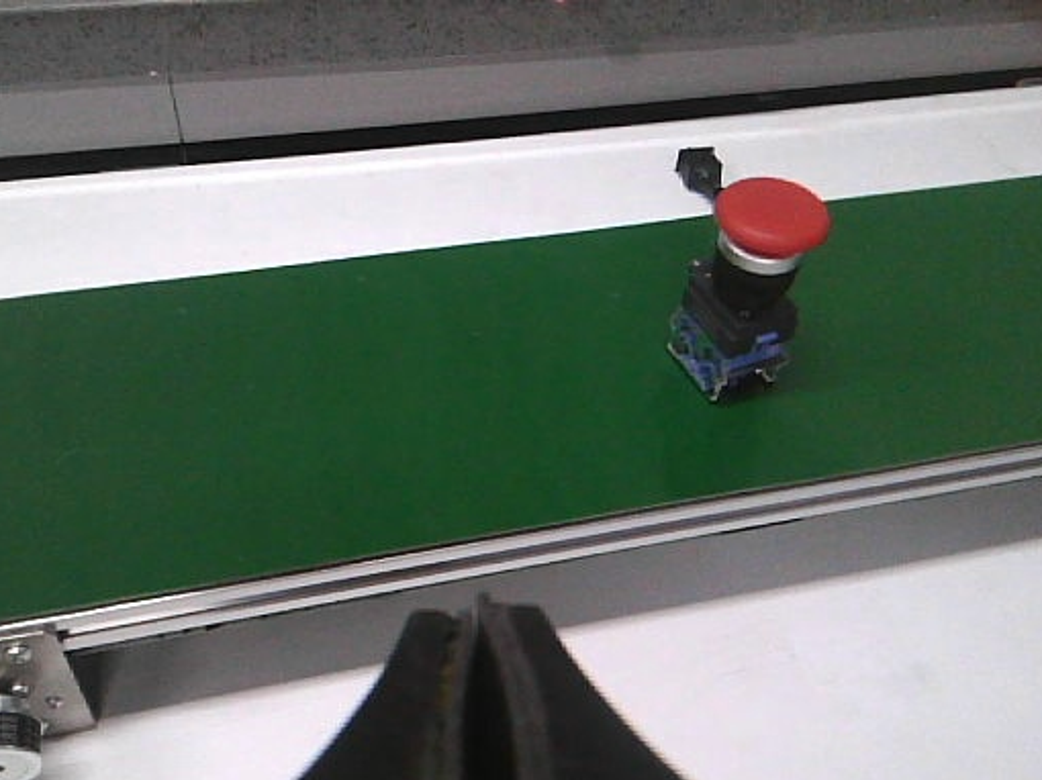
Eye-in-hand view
Edge to edge, how wide is the red button at (769, 215)? [cm] About 3.4 cm.
what is distance of the red button at (769, 215) to the camera
[cm] Estimated at 31.7 cm.
